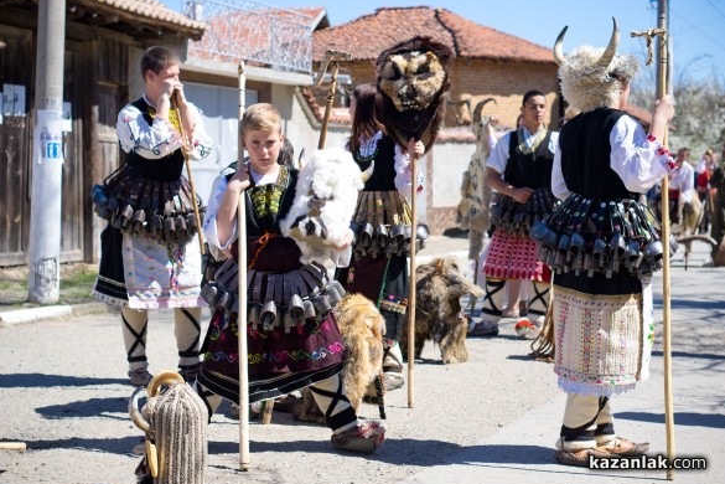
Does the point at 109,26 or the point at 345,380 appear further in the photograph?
the point at 109,26

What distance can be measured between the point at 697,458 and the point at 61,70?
798 centimetres

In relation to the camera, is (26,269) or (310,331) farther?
(26,269)

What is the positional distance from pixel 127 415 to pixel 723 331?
6.14 m

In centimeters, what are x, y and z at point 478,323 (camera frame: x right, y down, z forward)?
(109, 76, 943)

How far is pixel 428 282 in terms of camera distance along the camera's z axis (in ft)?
26.5

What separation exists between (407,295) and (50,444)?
2.63 meters

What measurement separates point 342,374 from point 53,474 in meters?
1.73

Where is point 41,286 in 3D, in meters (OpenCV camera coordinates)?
(-3.36, 0.46, 10.52)

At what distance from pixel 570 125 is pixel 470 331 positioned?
4369mm

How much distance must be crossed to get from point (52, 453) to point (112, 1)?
8.37m

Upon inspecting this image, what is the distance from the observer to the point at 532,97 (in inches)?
346

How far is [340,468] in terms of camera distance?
5087mm

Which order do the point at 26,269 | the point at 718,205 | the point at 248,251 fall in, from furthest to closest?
the point at 718,205
the point at 26,269
the point at 248,251

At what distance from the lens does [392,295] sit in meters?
6.91

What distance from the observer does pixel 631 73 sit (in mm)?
5226

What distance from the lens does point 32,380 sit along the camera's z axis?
7152 millimetres

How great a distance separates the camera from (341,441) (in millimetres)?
5333

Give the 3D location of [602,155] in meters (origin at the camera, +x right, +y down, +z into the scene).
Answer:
(1.21, -0.43, 5.04)

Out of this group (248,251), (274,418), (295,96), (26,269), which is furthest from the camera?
(295,96)

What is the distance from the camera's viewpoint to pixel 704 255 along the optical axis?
1939 centimetres

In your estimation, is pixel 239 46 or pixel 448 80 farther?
pixel 239 46

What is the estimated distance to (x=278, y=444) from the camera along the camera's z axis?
5540mm
